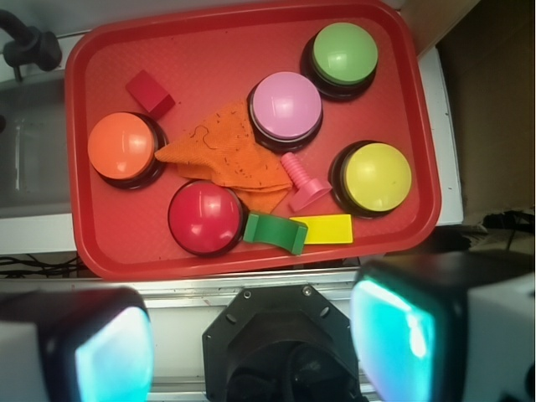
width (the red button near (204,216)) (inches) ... 3.1
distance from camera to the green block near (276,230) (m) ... 0.279
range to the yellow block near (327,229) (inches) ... 11.5
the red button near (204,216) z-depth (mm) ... 270
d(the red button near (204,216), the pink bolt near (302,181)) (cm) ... 10.5
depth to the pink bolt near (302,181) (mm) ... 285
